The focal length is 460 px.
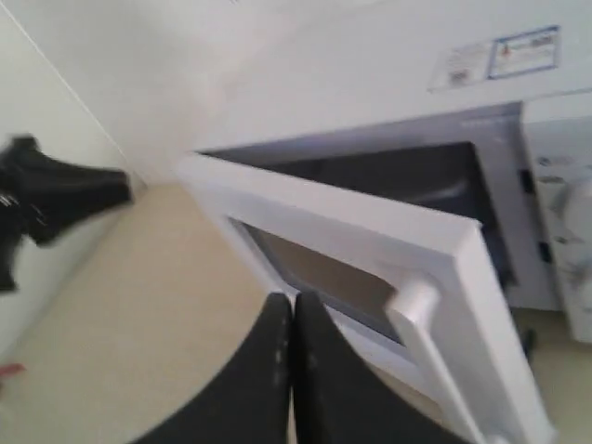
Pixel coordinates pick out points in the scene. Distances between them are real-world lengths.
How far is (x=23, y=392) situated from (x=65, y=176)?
65.2cm

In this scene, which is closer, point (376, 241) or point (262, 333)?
point (262, 333)

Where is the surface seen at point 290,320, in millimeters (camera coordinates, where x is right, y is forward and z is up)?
(-1, 100, -21)

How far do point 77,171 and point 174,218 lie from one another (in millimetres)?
691

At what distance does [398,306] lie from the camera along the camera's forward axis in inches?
10.45

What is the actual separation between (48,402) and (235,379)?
0.825m

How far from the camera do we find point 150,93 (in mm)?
953

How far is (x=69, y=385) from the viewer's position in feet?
2.508

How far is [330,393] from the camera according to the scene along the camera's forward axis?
74mm

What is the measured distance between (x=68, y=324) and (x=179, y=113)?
1.553 ft

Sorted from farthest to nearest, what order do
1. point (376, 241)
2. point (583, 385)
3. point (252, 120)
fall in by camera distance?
point (252, 120) > point (583, 385) > point (376, 241)

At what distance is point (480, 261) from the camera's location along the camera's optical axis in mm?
261

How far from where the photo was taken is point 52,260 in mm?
1055

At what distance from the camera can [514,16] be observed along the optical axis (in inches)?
15.96

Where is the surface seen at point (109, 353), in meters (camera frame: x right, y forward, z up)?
(-0.310, 0.777, -0.218)

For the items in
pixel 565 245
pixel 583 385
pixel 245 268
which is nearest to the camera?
pixel 565 245

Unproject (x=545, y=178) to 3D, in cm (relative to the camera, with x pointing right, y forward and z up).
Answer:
(17.1, 31.5, 3.0)

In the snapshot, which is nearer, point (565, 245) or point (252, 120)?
point (565, 245)

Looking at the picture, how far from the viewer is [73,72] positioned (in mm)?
1009

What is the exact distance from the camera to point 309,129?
43.1cm

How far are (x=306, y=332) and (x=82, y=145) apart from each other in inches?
44.69

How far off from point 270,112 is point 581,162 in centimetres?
30.5

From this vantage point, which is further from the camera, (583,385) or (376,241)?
(583,385)
